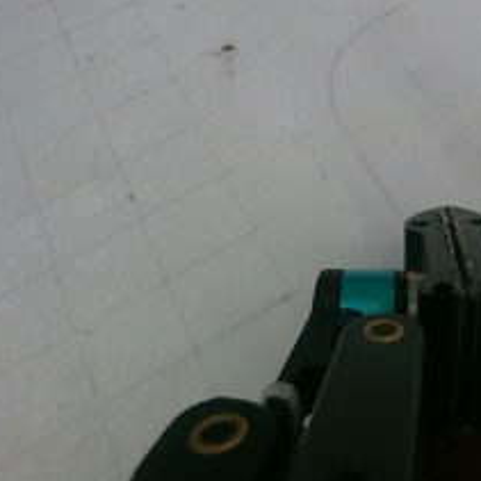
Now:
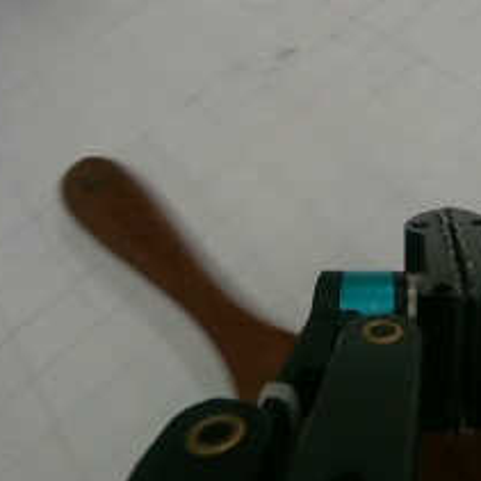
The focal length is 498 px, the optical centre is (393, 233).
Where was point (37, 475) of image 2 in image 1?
out of view
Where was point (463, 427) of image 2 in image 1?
on the gripper
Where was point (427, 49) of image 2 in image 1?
out of view
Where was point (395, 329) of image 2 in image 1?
on the gripper
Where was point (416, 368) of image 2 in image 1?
on the gripper
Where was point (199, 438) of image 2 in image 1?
on the gripper
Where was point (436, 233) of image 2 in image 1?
on the gripper
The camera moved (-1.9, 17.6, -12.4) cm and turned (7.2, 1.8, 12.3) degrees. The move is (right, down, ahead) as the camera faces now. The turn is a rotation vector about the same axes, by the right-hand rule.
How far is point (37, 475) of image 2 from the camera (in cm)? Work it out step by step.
Match in image 1: out of view, so can't triangulate
Estimated depth ≈ 13.2 cm
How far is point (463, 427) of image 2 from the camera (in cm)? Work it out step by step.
Match in image 1: it moves with the camera, so can't triangulate
Estimated depth ≈ 8.2 cm
